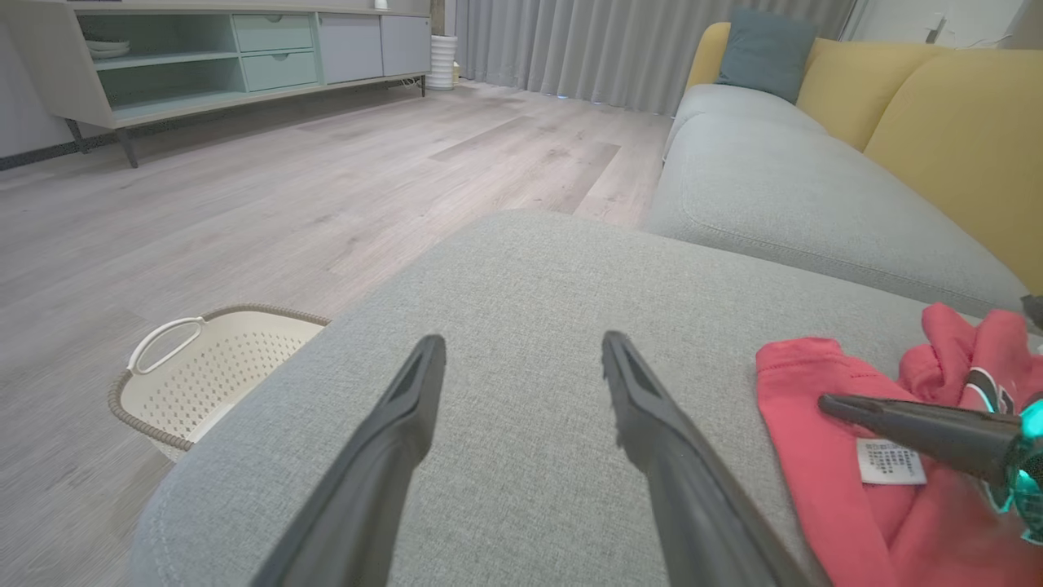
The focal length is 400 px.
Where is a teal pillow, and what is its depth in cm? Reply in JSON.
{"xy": [769, 39], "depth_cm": 211.9}
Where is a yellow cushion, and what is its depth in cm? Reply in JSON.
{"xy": [957, 137], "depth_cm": 84.1}
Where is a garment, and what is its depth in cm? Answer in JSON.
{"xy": [896, 535], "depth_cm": 17.3}
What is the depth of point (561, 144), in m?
2.151
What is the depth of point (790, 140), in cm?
100.6
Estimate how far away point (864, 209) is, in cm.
62.5
